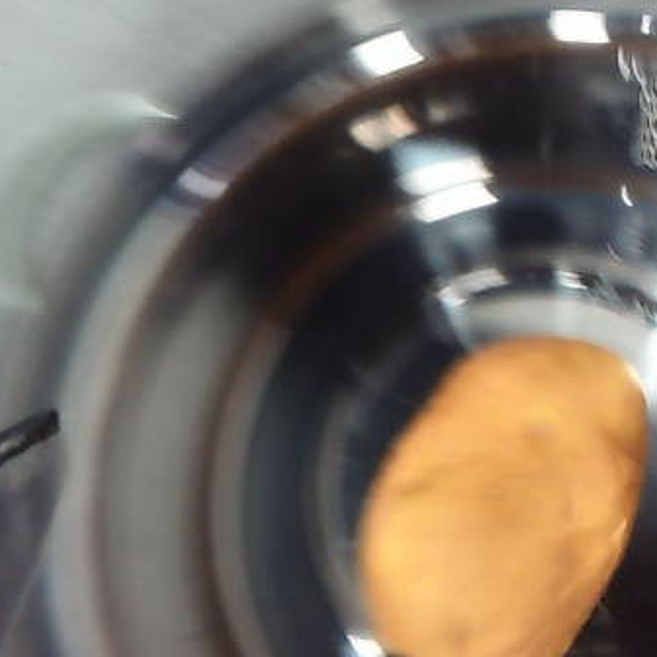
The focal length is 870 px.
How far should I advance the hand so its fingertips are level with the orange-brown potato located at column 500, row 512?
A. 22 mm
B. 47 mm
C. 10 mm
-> B. 47 mm
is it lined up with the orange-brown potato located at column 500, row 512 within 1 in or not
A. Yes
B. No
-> B. No
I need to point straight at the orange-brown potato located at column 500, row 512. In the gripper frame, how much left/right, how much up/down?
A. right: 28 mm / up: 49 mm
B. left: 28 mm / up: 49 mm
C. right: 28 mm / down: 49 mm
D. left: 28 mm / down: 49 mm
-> C. right: 28 mm / down: 49 mm
